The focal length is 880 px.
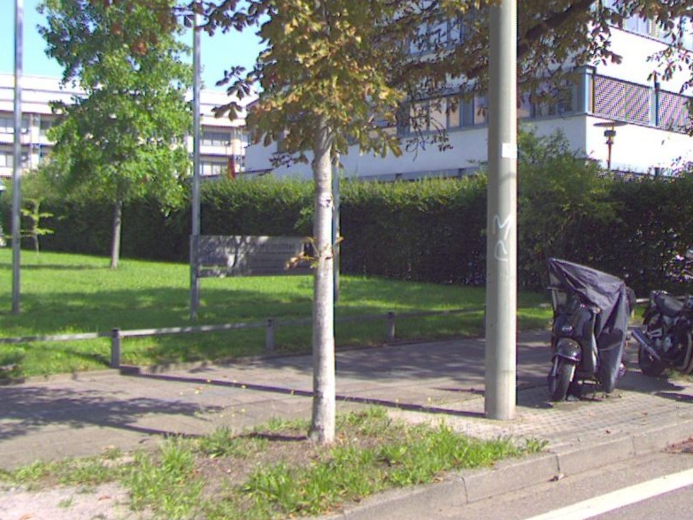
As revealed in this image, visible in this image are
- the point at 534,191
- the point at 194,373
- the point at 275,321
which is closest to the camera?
the point at 194,373

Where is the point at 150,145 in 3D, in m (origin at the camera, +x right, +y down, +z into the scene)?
(-6.03, -3.40, 27.13)

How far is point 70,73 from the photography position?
27.9 meters

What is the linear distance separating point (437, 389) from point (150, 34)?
15.4ft

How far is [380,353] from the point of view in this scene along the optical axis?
11.2 metres

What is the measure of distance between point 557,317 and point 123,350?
192 inches

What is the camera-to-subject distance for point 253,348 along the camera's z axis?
1089cm

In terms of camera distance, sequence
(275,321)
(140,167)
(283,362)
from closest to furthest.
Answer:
(283,362) < (275,321) < (140,167)

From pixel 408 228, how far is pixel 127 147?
9.08 metres

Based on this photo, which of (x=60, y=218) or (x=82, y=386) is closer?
(x=82, y=386)

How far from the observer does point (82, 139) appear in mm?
26226

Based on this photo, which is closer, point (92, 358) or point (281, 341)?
point (92, 358)

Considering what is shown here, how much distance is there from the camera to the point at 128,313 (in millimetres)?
14506

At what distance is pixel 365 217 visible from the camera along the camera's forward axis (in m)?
28.2

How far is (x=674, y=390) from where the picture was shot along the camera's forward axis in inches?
357

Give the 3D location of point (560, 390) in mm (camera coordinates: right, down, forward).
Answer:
(1988, 1157, 8144)

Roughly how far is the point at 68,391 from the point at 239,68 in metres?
3.72

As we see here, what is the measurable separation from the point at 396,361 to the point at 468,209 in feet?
48.4

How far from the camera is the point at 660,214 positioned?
2099cm

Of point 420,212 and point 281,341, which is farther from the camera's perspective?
point 420,212

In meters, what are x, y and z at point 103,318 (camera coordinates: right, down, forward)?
(-3.78, 0.87, 13.71)

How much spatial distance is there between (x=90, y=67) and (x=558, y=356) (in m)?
21.3

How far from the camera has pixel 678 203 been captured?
2111 centimetres
